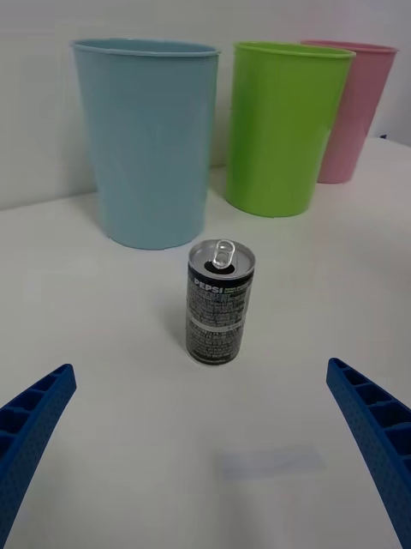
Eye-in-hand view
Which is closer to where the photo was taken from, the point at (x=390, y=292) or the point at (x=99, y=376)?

The point at (x=99, y=376).

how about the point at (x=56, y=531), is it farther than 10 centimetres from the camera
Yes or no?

Yes.

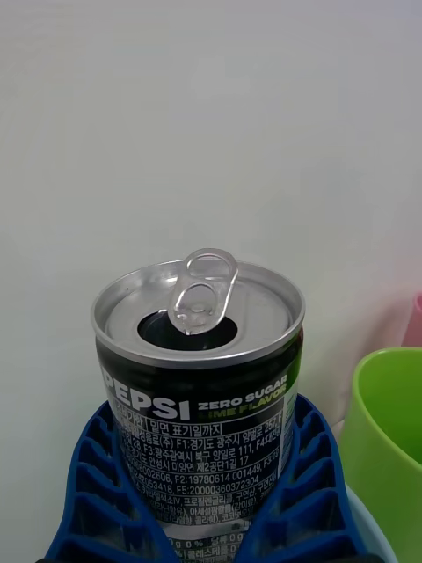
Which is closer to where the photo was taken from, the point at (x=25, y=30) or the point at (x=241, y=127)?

The point at (x=25, y=30).

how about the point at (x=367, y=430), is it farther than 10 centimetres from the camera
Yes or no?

Yes.

